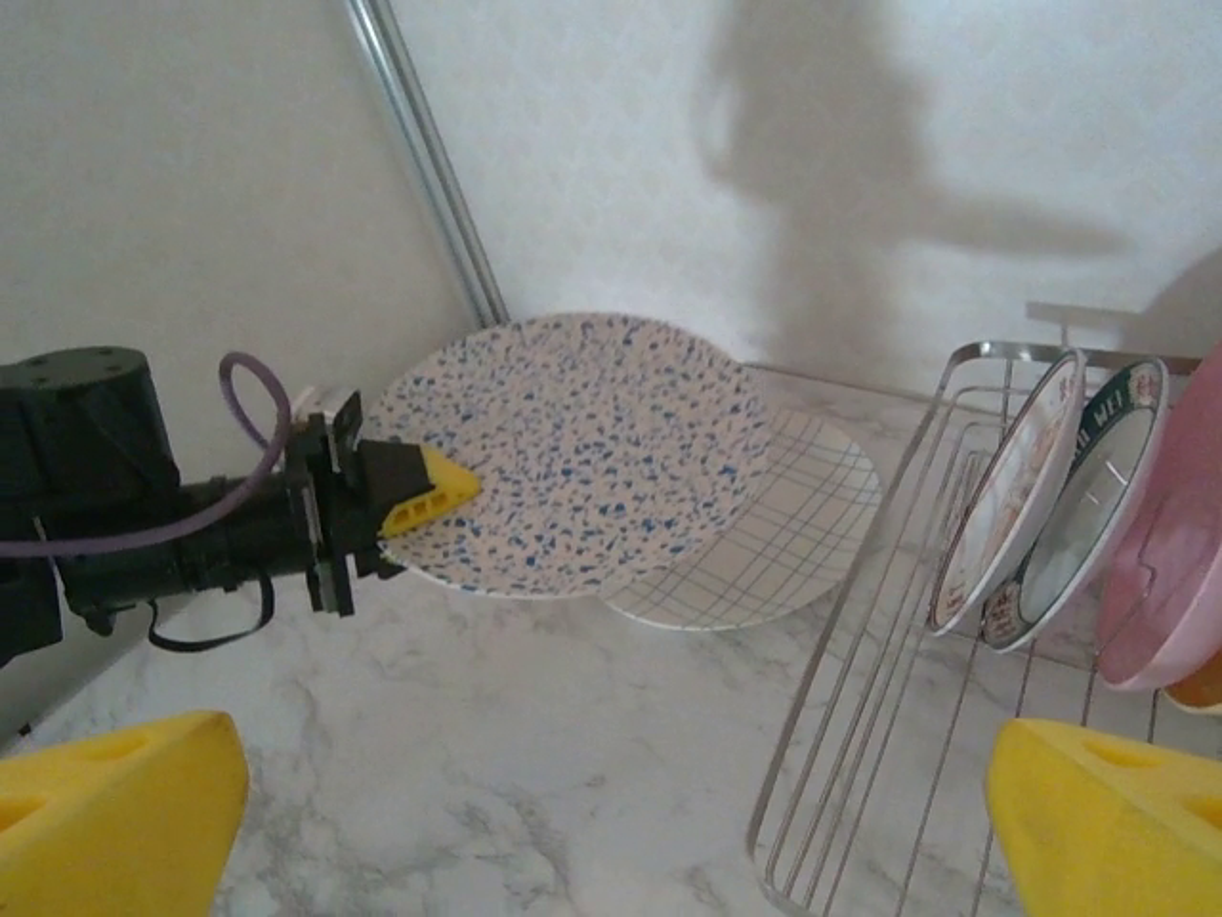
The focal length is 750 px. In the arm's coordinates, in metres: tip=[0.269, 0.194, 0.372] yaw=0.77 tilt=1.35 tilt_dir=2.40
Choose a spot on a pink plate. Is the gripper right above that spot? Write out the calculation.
Pink plate: pixel (1159, 621)
Spot straight below the gripper: below the image
Error right in the image ~ 0.195 m
Error up in the image ~ 0.172 m
Image right, in the arm's axes = (cos(yaw), sin(yaw)) = (cos(0.77), sin(0.77)) = (0.718, 0.696)
Image up, in the arm's axes = (-sin(yaw), cos(yaw)) = (-0.696, 0.718)
Move = error right * image right + error up * image up = 0.195 * (0.718, 0.696) + 0.172 * (-0.696, 0.718) = (0.020, 0.259) m
Goal = tip + move = (0.269, 0.194) + (0.020, 0.259) = (0.289, 0.453) m
Length of the move = sqrt(0.020**2 + 0.259**2) = 0.260 m
Lined up (within 0.02 m)? 0.260 >= 0.02, so no
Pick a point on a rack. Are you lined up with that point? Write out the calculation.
Rack: pixel (867, 820)
Spot straight below the gripper: below the image
Error right in the image ~ 0.058 m
Error up in the image ~ 0.157 m
Image right, in the arm's axes = (cos(yaw), sin(yaw)) = (cos(0.77), sin(0.77)) = (0.718, 0.696)
Image up, in the arm's axes = (-sin(yaw), cos(yaw)) = (-0.696, 0.718)
Move = error right * image right + error up * image up = 0.058 * (0.718, 0.696) + 0.157 * (-0.696, 0.718) = (-0.068, 0.153) m
Goal = tip + move = (0.269, 0.194) + (-0.068, 0.153) = (0.201, 0.347) m
Length of the move = sqrt((-0.068)**2 + 0.153**2) = 0.167 m
Lined up (within 0.02 m)? 0.167 >= 0.02, so no
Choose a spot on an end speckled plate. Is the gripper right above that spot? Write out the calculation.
End speckled plate: pixel (613, 434)
Spot straight below the gripper: below the image
Error right in the image ~ -0.047 m
Error up in the image ~ 0.330 m
Image right, in the arm's axes = (cos(yaw), sin(yaw)) = (cos(0.77), sin(0.77)) = (0.718, 0.696)
Image up, in the arm's axes = (-sin(yaw), cos(yaw)) = (-0.696, 0.718)
Move = error right * image right + error up * image up = -0.047 * (0.718, 0.696) + 0.330 * (-0.696, 0.718) = (-0.263, 0.204) m
Goal = tip + move = (0.269, 0.194) + (-0.263, 0.204) = (0.006, 0.398) m
Length of the move = sqrt((-0.263)**2 + 0.204**2) = 0.333 m
Lined up (within 0.02 m)? 0.333 >= 0.02, so no
